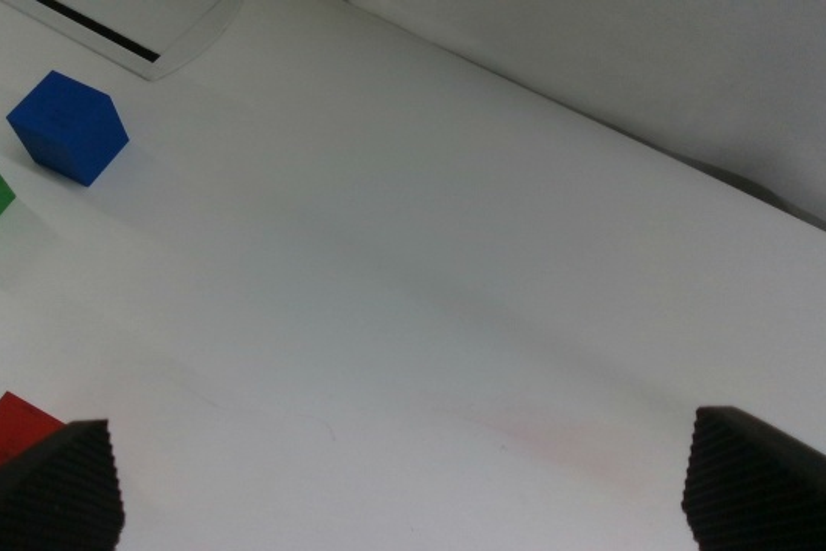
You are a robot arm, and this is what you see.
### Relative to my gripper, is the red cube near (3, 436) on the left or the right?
left

